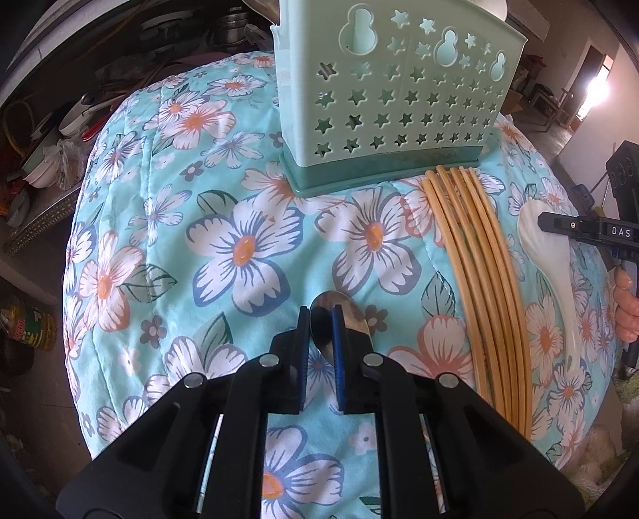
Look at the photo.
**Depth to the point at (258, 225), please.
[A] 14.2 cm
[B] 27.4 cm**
[A]

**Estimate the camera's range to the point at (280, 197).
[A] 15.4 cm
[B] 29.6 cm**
[A]

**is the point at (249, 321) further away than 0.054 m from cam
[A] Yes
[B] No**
[A]

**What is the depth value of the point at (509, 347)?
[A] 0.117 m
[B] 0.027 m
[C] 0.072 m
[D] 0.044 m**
[A]

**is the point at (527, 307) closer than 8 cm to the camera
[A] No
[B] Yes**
[A]

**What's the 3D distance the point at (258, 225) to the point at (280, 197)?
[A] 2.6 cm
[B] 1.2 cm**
[A]

